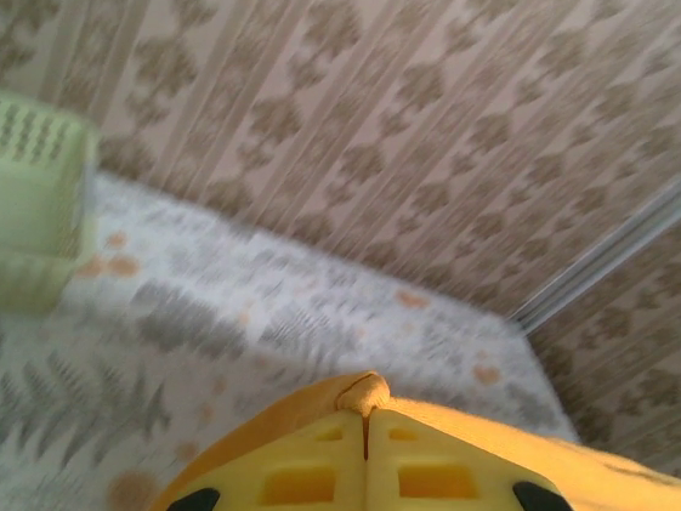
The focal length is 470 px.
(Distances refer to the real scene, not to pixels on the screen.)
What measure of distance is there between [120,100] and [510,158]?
54.8 cm

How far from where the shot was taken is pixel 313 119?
61.9 centimetres

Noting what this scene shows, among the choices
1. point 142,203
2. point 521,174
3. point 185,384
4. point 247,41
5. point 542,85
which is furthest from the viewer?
point 521,174

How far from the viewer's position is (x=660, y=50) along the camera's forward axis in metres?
0.638

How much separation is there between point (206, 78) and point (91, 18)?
12.5 centimetres

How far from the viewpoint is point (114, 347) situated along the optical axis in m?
0.448

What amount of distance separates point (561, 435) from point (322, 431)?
867mm

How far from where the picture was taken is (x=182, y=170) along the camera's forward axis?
63.6cm

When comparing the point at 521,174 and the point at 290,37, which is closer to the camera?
the point at 290,37

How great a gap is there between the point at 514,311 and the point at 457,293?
0.181 m

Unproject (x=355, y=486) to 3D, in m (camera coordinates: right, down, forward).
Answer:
(0.002, 0.032, 0.064)

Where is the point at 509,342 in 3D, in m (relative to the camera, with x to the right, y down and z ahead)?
(0.336, 0.174, 0.927)

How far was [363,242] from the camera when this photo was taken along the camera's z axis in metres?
0.792

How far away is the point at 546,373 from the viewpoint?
0.974m

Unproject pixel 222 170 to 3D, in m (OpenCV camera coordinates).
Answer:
(-0.159, -0.115, 0.647)

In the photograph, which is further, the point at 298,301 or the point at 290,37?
the point at 298,301

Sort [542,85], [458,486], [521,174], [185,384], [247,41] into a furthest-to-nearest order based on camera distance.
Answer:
[521,174]
[542,85]
[247,41]
[185,384]
[458,486]

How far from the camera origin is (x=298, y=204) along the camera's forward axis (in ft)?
2.333

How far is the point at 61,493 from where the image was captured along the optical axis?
1.138 ft

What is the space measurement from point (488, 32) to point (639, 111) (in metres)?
0.309

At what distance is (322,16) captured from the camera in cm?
53.1

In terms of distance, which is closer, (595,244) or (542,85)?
(542,85)

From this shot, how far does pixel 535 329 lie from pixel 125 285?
851 mm
